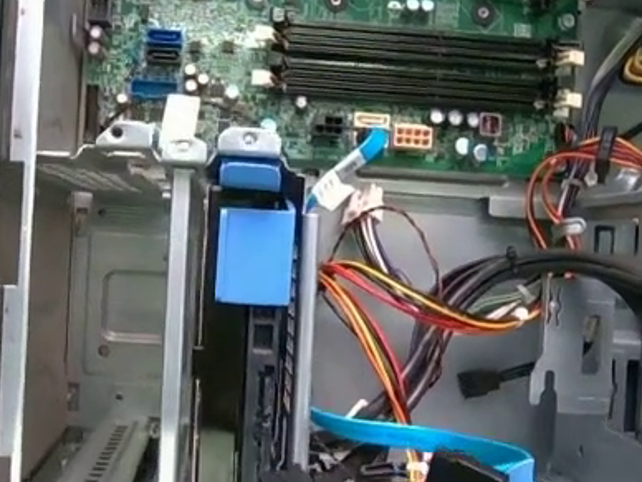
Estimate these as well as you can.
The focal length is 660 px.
Please tell me the depth of the spot at pixel <249, 333> as seen from the camera.
185 mm
Distance of the spot at pixel <224, 262> from the lens?
179 mm
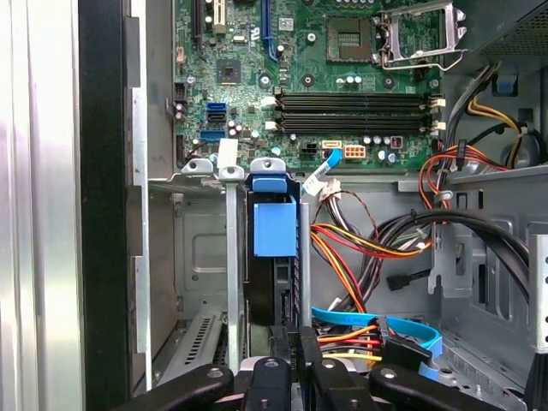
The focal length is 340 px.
Please tell me the depth of the spot at pixel <269, 39> as seen from the camera.
294 mm
Distance of the spot at pixel <363, 247> from the lens?
254 mm
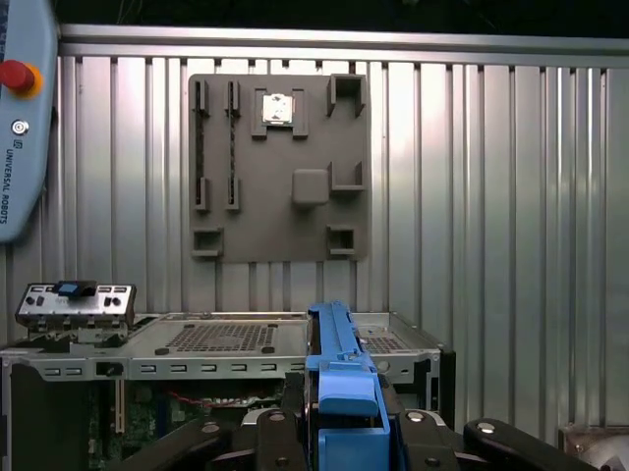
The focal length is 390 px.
Please tell me the depth of the spot at pixel <478, 328> as seen from the camera.
476 mm
Distance of the spot at pixel <299, 388> from the lens?
140 mm
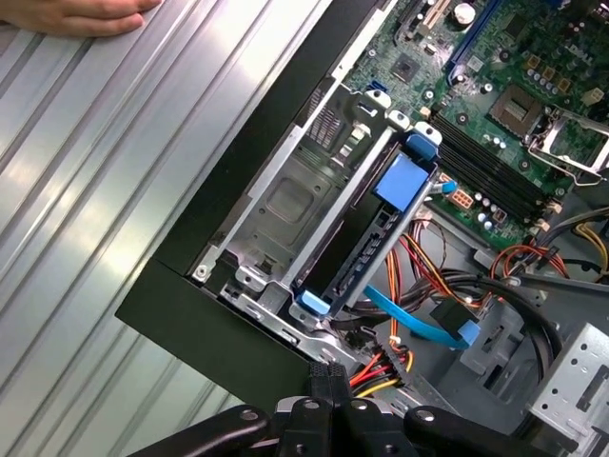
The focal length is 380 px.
Please tell me the depth of the spot at pixel <132, 317> as seen from the camera.
186 mm
Distance of the spot at pixel <189, 64> from the lens?
361 mm
